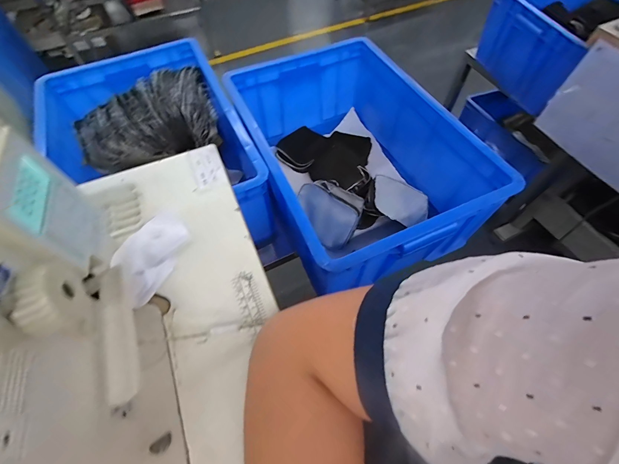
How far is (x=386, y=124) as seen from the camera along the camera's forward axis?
27.88 inches

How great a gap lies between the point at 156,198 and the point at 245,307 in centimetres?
18.9

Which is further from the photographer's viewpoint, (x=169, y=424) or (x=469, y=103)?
(x=469, y=103)

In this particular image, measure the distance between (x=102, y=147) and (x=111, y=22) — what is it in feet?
6.480

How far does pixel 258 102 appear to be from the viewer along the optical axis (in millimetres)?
696

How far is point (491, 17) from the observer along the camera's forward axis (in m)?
0.788

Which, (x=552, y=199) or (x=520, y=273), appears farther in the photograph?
(x=552, y=199)

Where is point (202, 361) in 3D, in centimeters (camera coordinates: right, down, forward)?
(-10.3, 12.5, 28.2)

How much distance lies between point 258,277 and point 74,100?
27.58 inches

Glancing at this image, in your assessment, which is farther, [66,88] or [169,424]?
[66,88]

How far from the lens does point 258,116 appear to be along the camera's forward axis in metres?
0.725

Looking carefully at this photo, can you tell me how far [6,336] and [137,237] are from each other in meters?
0.181

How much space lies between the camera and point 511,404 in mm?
139

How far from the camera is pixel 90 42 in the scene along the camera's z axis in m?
1.744

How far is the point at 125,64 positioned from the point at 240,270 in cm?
63.8

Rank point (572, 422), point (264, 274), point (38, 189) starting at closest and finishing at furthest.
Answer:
point (572, 422) < point (38, 189) < point (264, 274)

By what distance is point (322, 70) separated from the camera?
68.6 centimetres

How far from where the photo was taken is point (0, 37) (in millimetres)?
1261

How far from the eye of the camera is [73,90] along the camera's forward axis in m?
0.664

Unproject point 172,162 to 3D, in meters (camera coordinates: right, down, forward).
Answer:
(-0.190, -0.097, 0.407)

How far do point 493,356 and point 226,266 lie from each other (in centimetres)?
25.9

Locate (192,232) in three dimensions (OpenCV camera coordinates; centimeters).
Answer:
(-13.7, 0.0, 34.1)

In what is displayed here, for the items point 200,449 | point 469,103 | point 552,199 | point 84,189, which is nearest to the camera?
point 200,449
